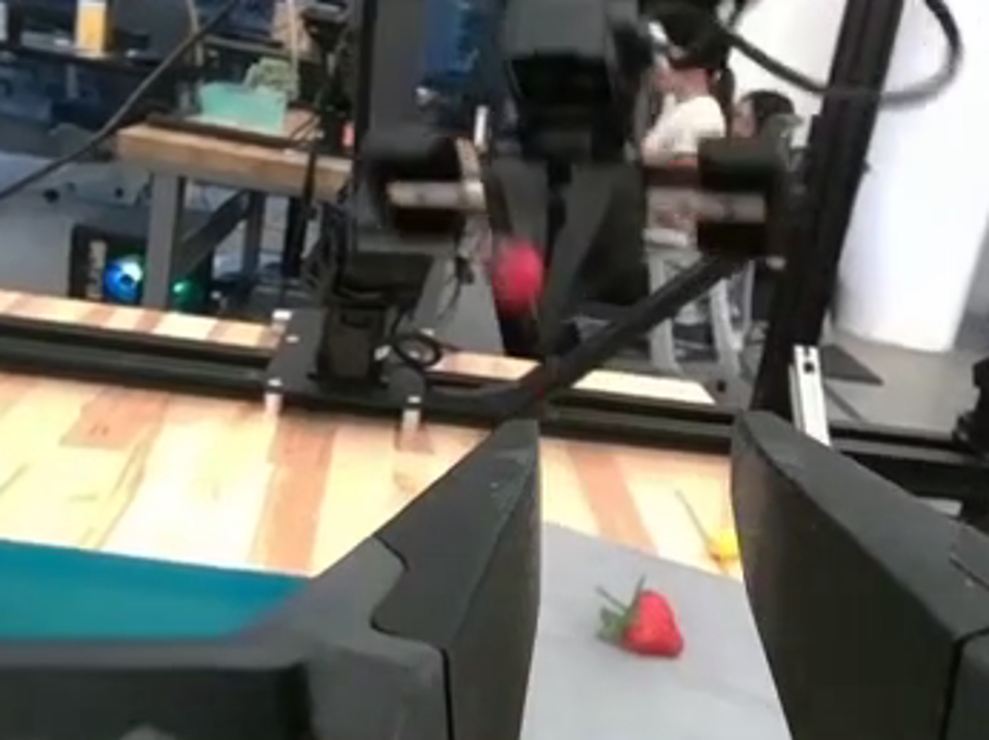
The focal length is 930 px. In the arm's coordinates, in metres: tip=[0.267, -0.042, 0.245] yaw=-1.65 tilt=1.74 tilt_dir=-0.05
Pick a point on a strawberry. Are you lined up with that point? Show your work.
Strawberry: pixel (641, 618)
Where the gripper would land if lowered straight down: below the image
Error right in the image ≈ 0.083 m
Error up in the image ≈ 0.355 m
Image right, in the arm's axes = (cos(yaw), sin(yaw)) = (cos(-1.65), sin(-1.65)) = (-0.079, -0.997)
Image up, in the arm's axes = (-sin(yaw), cos(yaw)) = (0.997, -0.079)
Move = error right · image right + error up · image up = 0.083 · (-0.079, -0.997) + 0.355 · (0.997, -0.079) = (0.347, -0.111) m
Target = tip + move = (0.267, -0.042) + (0.347, -0.111) = (0.614, -0.153) m
Distance to move = √(0.347² + (-0.111)²) = 0.364 m
Lined up (within 0.02 m)? 0.364 ≥ 0.02, so no
